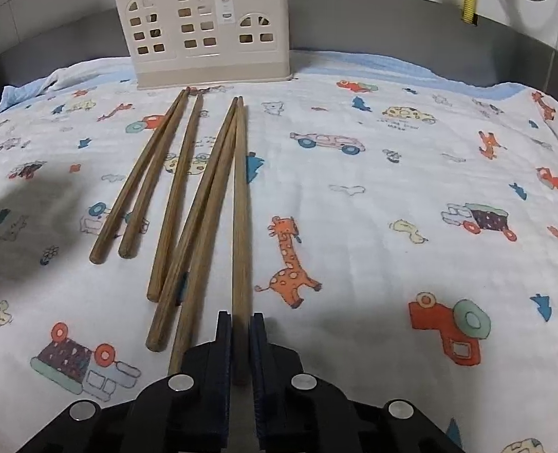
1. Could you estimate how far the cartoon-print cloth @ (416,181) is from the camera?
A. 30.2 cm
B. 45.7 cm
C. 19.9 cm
C.
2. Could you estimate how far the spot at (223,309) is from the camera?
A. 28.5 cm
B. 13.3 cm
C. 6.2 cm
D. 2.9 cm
B.
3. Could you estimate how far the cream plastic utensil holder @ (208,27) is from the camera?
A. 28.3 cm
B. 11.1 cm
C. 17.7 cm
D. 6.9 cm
A.
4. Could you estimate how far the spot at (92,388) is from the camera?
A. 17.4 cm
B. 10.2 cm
B.
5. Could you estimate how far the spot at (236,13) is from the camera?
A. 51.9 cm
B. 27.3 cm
B.
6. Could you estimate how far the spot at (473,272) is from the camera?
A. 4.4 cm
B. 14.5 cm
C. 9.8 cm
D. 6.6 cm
B.
